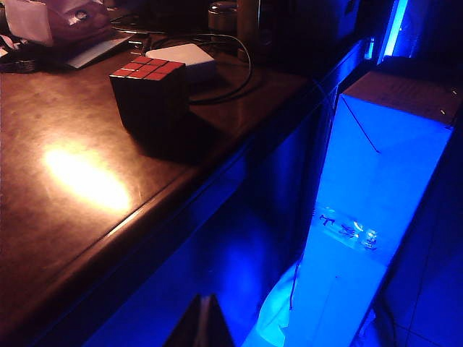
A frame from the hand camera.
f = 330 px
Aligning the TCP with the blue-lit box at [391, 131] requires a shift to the right.
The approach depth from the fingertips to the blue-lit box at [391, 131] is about 26.0 cm.
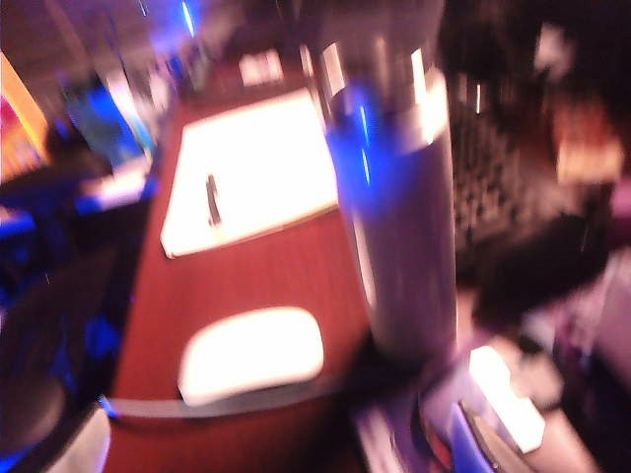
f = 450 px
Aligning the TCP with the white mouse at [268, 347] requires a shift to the left.
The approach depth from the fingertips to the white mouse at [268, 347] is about 18.8 cm.
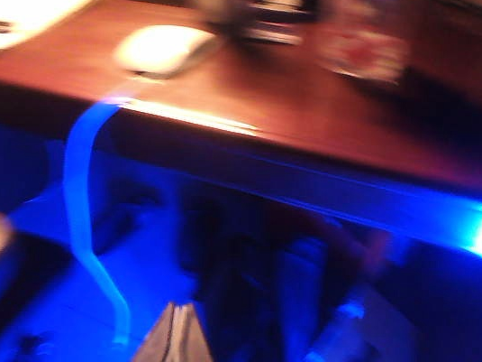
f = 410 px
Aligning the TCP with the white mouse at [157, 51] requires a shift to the left.
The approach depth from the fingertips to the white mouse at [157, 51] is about 36.7 cm.
